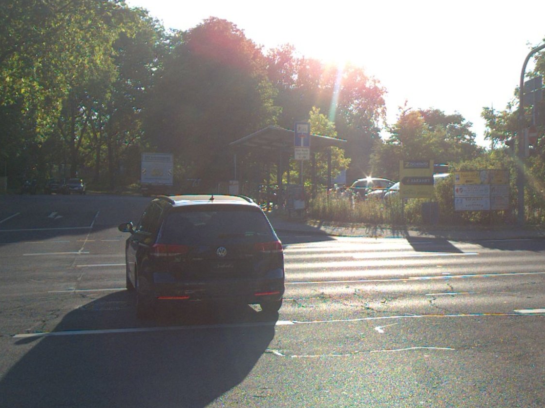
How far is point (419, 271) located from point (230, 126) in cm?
4980

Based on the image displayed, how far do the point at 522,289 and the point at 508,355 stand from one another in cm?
537

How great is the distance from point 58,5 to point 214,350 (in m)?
28.9

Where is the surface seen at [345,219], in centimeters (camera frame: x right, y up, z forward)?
(270, -55, 2874)

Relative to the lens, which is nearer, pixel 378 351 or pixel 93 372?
pixel 93 372

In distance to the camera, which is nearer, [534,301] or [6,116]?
[534,301]

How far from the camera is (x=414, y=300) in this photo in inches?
448

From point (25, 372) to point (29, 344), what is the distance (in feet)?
4.46

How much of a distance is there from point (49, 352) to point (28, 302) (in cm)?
422

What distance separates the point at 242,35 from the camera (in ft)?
245

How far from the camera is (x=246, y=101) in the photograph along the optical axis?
65519mm

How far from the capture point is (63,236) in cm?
2686

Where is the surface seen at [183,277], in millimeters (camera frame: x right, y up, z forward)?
(-959, -762, 8805)

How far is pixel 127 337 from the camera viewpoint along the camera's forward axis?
8.94 metres

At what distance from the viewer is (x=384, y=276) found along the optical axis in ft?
47.4

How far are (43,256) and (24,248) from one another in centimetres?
271

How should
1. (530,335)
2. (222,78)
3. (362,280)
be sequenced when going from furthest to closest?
(222,78) → (362,280) → (530,335)

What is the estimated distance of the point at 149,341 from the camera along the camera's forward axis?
8649 millimetres

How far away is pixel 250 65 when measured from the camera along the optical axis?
6458 cm

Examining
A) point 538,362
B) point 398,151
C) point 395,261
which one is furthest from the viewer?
point 398,151

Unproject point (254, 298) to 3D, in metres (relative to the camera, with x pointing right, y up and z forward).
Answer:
(-0.20, -1.00, 8.87)

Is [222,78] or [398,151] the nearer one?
[222,78]

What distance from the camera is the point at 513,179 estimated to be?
27378 mm
